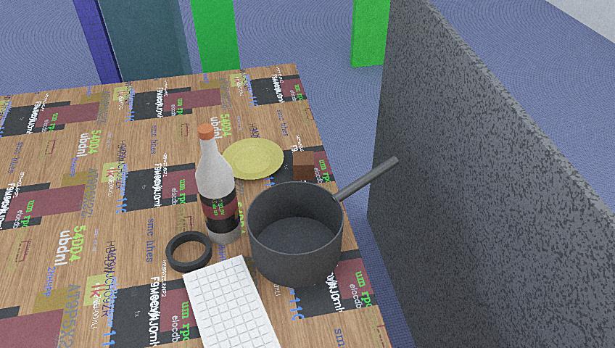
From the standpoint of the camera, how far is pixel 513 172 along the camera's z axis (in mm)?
1019

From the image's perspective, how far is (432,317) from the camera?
63.73 inches

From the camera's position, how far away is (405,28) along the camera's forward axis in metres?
1.49

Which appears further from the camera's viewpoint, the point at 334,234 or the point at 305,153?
the point at 305,153

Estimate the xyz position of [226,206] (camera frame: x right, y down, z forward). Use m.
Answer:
(-0.167, 0.068, 1.028)

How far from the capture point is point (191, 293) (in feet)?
3.28

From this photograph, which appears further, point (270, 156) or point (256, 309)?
point (270, 156)

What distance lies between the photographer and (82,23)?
2.10 metres

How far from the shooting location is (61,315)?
983 millimetres

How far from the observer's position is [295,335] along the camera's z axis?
0.95 metres

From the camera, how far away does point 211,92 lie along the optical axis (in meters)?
1.54

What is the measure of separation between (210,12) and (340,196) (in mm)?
1254

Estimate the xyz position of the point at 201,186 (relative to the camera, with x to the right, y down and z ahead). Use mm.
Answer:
(-209, 25, 986)

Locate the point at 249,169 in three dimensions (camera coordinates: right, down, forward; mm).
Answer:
(-148, -12, 1278)

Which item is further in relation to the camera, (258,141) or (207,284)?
(258,141)

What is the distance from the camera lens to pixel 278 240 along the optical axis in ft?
3.64

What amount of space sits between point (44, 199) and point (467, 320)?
1.14m

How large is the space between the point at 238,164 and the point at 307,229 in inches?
11.07

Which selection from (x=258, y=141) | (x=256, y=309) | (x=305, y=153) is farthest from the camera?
(x=258, y=141)

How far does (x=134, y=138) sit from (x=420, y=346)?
3.971 ft

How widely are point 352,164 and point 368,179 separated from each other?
1.50 metres

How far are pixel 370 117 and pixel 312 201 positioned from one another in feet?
5.96

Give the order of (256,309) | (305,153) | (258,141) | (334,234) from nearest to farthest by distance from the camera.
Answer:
(256,309)
(334,234)
(305,153)
(258,141)
